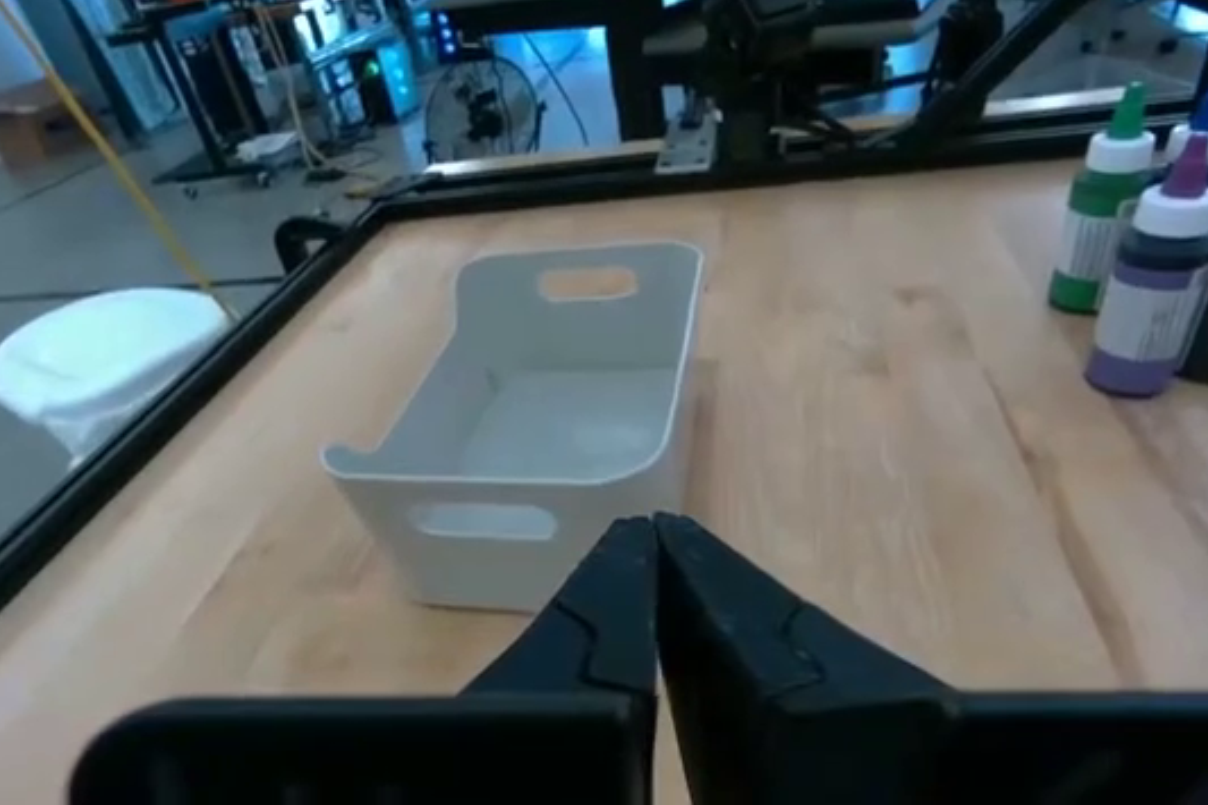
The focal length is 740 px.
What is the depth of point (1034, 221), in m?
0.535
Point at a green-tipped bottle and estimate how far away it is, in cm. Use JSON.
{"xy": [1107, 189], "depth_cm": 37.9}
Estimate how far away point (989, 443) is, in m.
0.353
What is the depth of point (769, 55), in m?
0.611
